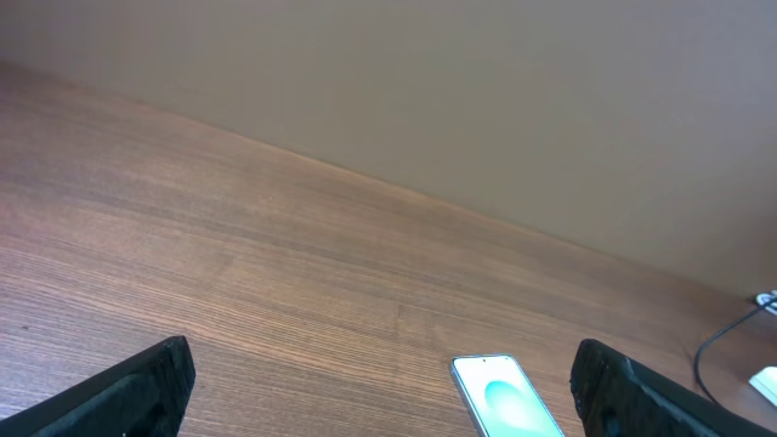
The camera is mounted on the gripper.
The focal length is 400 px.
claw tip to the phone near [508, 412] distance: 27 cm
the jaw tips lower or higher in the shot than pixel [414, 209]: lower
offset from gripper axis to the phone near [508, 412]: 10 cm right and 20 cm down
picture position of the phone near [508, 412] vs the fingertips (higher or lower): lower
